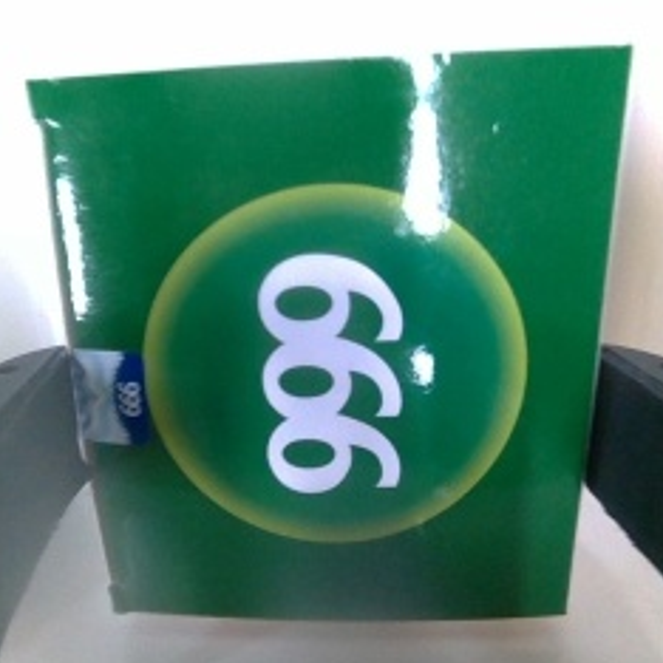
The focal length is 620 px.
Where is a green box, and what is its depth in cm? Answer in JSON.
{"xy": [335, 219], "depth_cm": 7.1}
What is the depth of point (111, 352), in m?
0.080
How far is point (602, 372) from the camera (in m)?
0.087
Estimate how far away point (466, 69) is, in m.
0.065
